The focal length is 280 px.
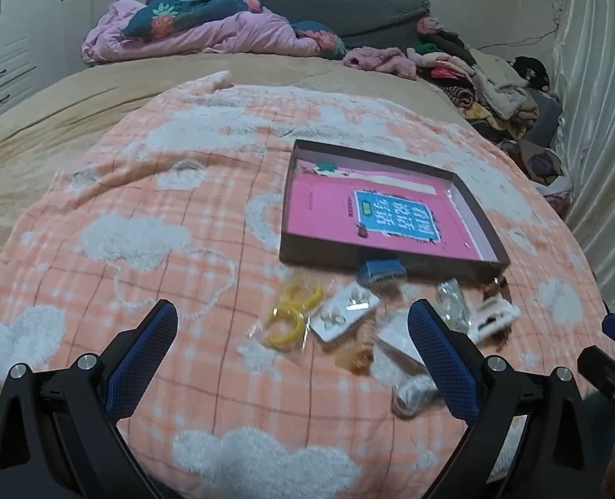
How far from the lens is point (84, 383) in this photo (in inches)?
2.05

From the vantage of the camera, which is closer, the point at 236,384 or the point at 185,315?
the point at 236,384

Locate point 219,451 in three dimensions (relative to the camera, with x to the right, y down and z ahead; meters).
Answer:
(-0.066, 0.164, 0.176)

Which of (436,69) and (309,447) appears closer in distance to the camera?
(309,447)

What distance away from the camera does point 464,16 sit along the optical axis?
139.5 centimetres

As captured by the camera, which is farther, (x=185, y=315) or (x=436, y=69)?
(x=436, y=69)

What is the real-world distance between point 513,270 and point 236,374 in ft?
1.317

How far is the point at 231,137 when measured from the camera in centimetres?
47.0

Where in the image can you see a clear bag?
(293, 310)

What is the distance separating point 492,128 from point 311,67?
1235 millimetres

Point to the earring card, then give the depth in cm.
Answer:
[344, 312], 25.4 cm

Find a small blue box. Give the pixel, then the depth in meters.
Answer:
(380, 271), 0.274 meters

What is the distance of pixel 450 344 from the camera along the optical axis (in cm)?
8.4

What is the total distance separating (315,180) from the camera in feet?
1.363

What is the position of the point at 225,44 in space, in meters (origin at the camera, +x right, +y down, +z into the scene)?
(-0.411, -1.051, 1.130)

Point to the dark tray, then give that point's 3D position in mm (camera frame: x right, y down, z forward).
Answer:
[481, 220], at (274, -40, 382)

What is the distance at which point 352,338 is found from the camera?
0.835 feet

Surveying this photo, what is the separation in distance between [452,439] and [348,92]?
0.960m

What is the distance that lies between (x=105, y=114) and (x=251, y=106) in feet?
1.256

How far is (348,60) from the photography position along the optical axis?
1230mm

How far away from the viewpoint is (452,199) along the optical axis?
460 millimetres

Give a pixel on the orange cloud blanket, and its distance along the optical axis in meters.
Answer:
(122,232), 0.282 meters
